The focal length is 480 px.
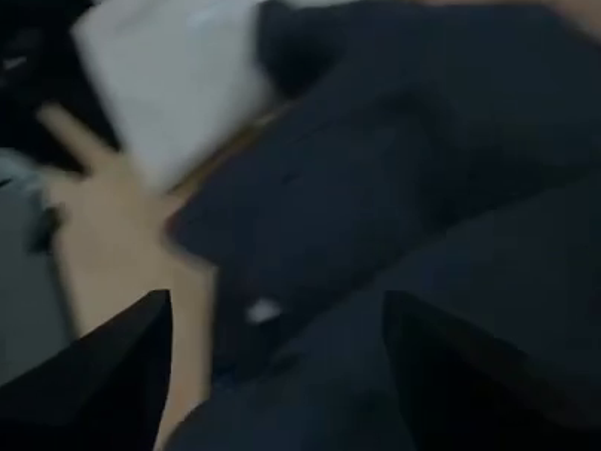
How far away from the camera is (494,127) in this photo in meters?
0.287

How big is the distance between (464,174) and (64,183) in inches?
17.00

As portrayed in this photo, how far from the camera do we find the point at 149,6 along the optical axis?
0.453 meters

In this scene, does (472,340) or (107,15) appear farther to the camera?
(107,15)

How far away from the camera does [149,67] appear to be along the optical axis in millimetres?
443

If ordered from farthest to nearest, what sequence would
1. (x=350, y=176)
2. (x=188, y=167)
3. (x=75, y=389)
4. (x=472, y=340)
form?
(x=188, y=167)
(x=350, y=176)
(x=472, y=340)
(x=75, y=389)

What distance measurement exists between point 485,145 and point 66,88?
9.42 inches

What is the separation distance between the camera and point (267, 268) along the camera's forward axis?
32.3cm

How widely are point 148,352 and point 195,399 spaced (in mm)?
340

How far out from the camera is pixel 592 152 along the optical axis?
0.882 ft

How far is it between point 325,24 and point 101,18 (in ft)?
0.886

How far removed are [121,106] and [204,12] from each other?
0.120 metres

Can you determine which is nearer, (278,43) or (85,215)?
(278,43)

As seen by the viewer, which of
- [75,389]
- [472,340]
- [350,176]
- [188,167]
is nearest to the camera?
[75,389]

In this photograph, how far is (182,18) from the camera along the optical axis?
1.422 feet

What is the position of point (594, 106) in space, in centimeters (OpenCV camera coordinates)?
(15.1, -6.2, 27.3)

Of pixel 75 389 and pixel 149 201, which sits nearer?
pixel 75 389

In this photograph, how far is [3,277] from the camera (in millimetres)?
1951

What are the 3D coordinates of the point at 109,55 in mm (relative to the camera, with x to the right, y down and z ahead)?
(-194, -172, 469)

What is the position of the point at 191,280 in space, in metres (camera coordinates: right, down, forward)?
(-0.097, 0.049, 0.419)

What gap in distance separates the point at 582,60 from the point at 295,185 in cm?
17.1

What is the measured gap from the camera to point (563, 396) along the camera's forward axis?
6.6cm

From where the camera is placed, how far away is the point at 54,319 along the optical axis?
1.762m
